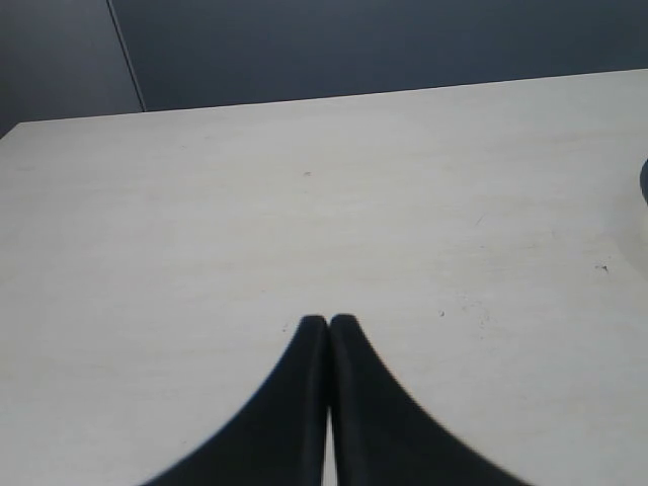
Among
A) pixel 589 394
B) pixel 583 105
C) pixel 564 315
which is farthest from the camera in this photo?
pixel 583 105

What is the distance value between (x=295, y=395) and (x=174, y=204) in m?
0.445

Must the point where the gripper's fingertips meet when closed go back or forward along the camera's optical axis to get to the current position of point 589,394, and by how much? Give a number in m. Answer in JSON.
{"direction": "forward", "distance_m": 0.171}

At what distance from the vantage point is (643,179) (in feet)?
1.408

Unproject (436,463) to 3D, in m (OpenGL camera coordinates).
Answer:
(0.014, -0.030, -0.062)

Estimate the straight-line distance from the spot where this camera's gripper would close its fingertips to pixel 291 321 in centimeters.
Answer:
24.2

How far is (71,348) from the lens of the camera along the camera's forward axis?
35.4cm

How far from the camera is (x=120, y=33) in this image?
34.71 inches

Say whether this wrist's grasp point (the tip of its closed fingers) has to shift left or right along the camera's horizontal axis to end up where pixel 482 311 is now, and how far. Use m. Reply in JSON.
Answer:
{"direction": "right", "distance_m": 0.111}

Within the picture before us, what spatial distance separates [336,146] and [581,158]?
0.838 feet

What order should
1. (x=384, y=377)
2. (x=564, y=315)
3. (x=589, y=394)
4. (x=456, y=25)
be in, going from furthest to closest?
(x=456, y=25), (x=564, y=315), (x=589, y=394), (x=384, y=377)

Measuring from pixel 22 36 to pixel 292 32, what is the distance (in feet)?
1.465

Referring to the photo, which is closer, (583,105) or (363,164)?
(363,164)

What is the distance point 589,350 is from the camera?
0.316 meters

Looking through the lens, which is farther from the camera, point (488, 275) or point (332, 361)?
point (488, 275)

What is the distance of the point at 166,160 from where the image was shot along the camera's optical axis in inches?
22.67

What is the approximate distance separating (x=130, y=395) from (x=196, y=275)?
0.371 feet

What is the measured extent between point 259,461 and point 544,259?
0.374 meters

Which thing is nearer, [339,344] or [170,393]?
[339,344]

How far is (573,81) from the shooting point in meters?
0.667

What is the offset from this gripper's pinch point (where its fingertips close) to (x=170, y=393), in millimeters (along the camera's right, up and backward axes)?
(-97, -76, -195)

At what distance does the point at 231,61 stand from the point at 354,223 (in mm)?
585

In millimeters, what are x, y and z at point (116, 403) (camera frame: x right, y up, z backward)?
(-127, -114, -312)

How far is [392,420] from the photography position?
73 millimetres

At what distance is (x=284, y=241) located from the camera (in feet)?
1.429

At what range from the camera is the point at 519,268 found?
0.384 m

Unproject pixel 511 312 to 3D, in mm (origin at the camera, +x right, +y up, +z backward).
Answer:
(132, -64, -348)
